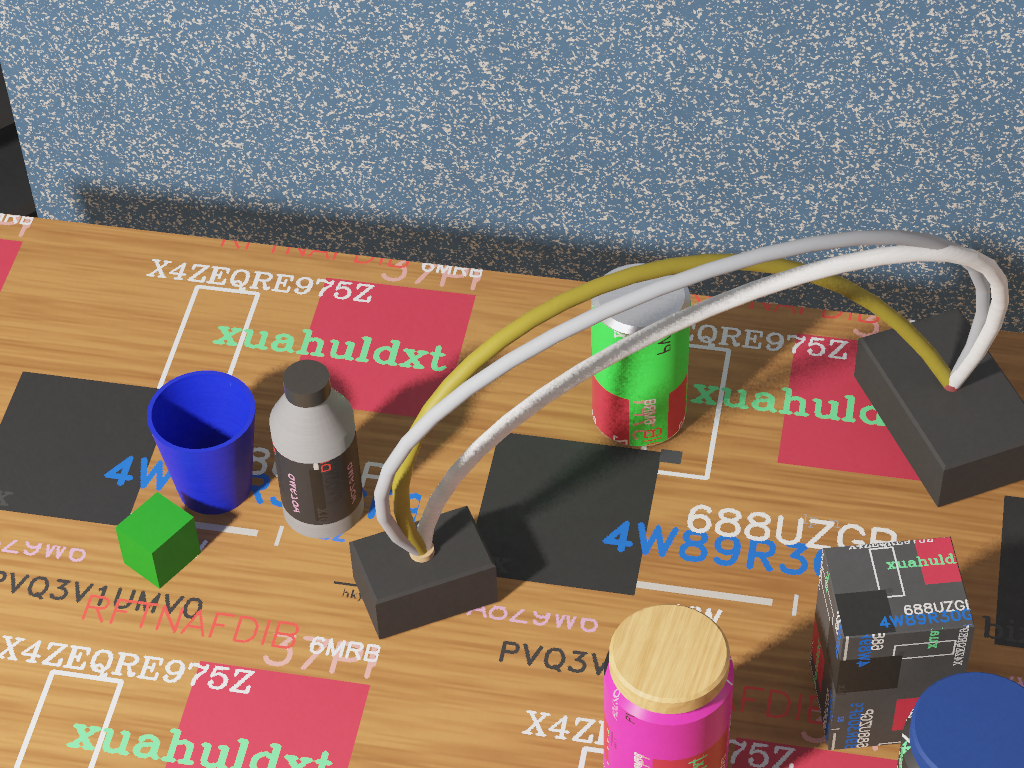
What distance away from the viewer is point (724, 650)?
1.40 meters

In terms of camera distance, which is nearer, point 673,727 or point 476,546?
point 673,727

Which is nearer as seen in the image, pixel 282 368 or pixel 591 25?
pixel 282 368

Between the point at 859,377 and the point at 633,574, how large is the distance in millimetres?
232

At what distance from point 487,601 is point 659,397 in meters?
0.18

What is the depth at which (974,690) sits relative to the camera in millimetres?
1404

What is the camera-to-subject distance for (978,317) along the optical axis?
158.2 cm

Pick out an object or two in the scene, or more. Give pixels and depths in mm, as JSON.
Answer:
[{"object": "block", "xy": [158, 540], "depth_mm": 1588}, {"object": "bottle", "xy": [316, 453], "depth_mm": 1568}]

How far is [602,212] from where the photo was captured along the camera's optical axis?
2.11m

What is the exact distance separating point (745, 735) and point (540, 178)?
708mm

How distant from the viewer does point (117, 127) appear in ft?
7.03

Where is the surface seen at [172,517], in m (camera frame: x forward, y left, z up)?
(1.600, 0.225, -0.088)

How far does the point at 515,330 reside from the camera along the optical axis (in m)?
1.47

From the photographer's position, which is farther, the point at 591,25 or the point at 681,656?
the point at 591,25

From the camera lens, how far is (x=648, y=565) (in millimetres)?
1612

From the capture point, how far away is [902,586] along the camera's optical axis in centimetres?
144.5

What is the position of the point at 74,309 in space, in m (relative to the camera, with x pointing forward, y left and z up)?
(1.782, 0.322, 0.055)

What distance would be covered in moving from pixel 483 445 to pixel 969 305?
0.73 m
